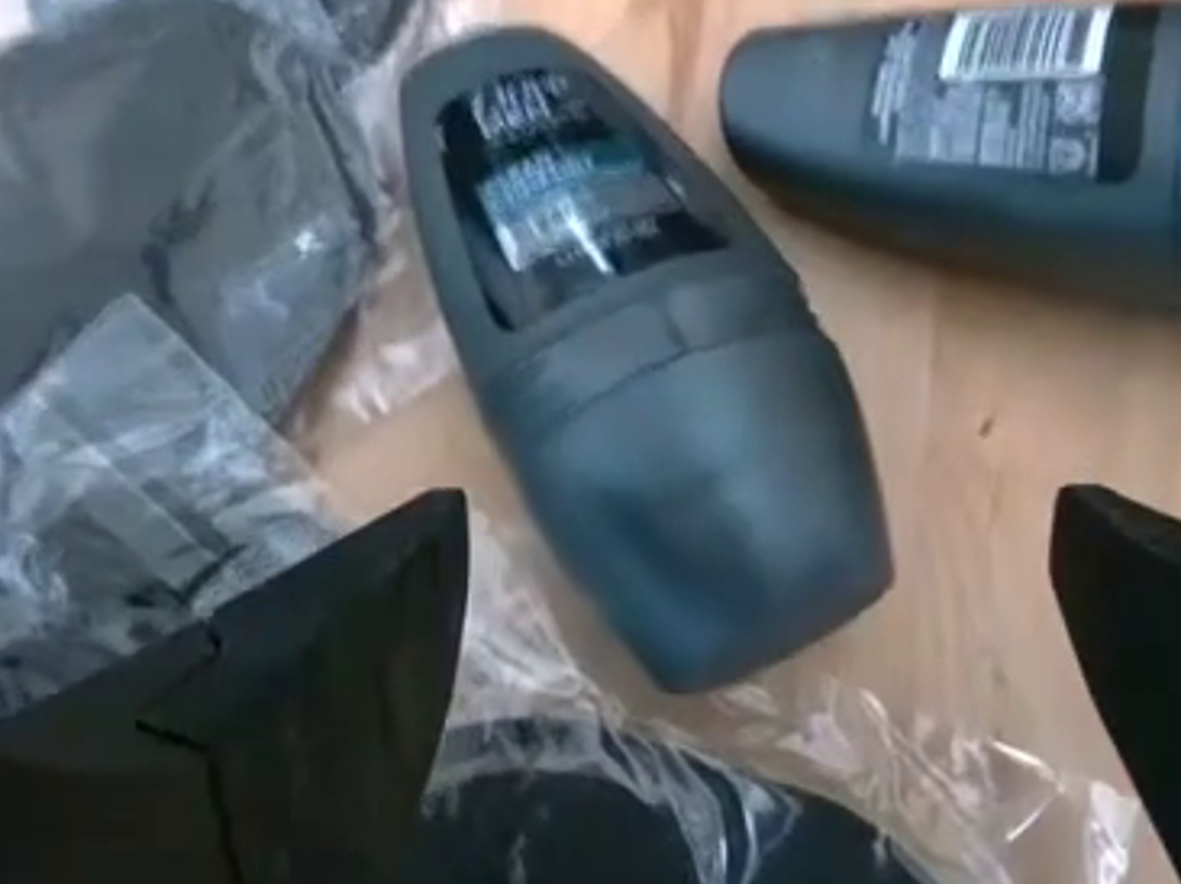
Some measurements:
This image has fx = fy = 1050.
Please check if the dark grey mini bottle at (656, 366)'s width goes beyond 20 mm.
Yes
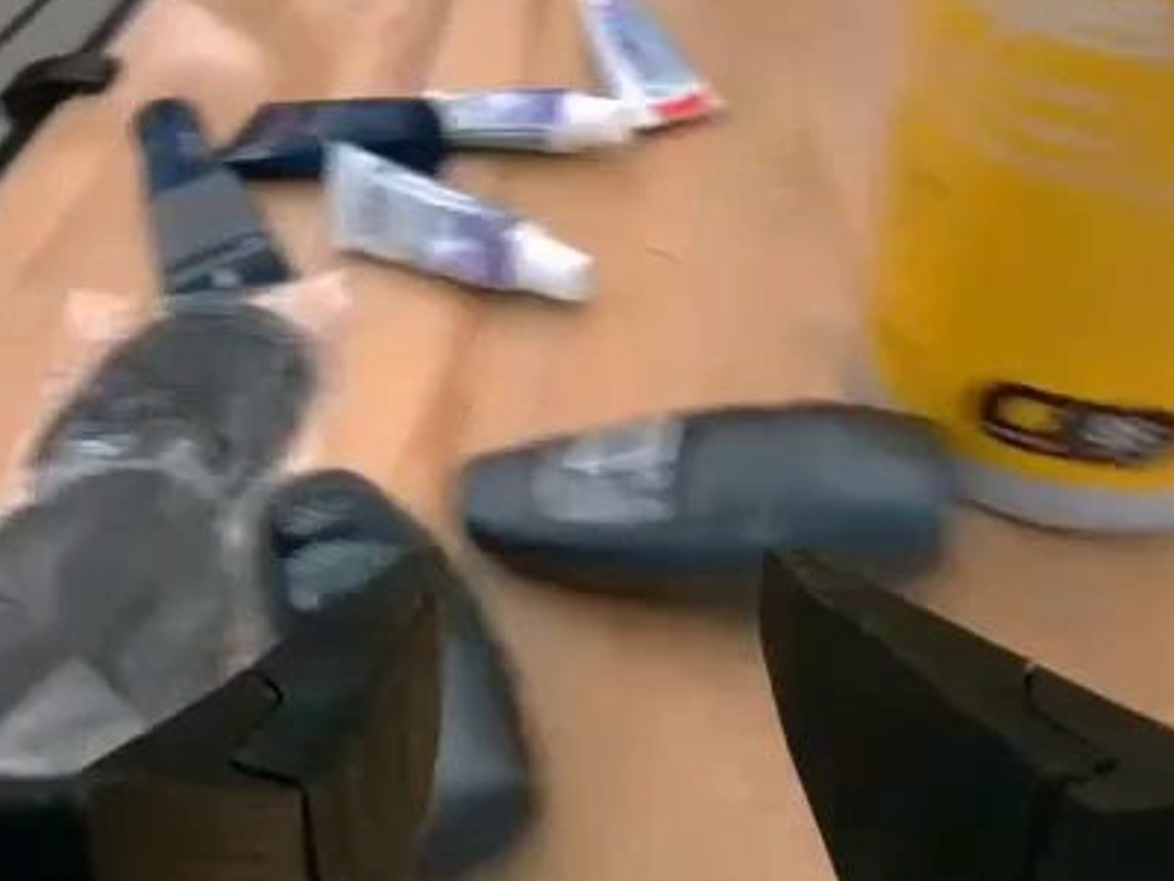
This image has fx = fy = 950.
Please check if the white tube at (418, 224)'s width goes beyond 60 mm.
No
